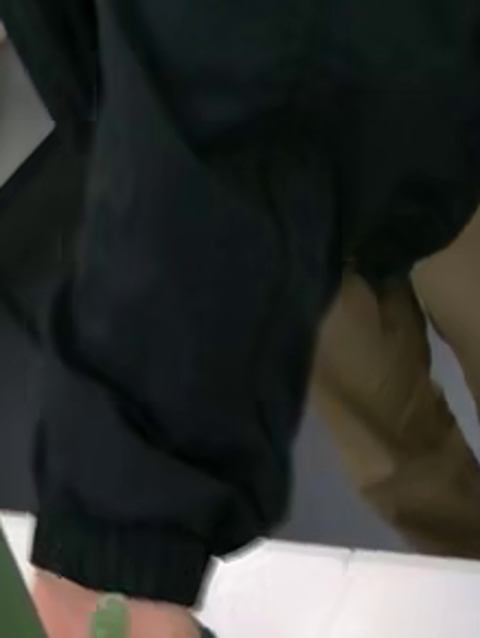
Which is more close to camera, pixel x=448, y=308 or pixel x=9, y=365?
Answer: pixel x=448, y=308
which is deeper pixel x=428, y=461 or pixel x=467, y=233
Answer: pixel x=428, y=461
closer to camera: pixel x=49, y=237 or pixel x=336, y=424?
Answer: pixel x=336, y=424
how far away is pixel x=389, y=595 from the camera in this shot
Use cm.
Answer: about 54.7 centimeters
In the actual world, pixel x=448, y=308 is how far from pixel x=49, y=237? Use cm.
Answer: about 217.9 centimeters
